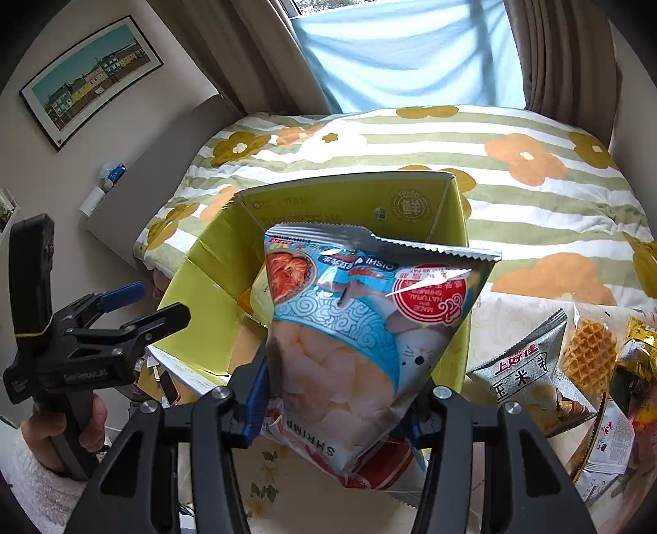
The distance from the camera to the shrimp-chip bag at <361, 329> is 8.5 centimetres.
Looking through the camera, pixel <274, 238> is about 12.7 centimetres away.
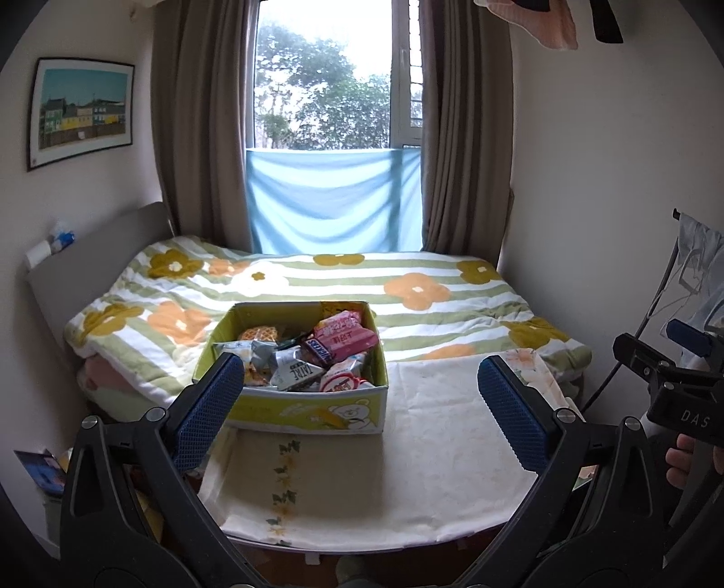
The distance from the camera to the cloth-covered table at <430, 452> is 37.8 centimetres.
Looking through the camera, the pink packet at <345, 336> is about 49.4 centimetres away.
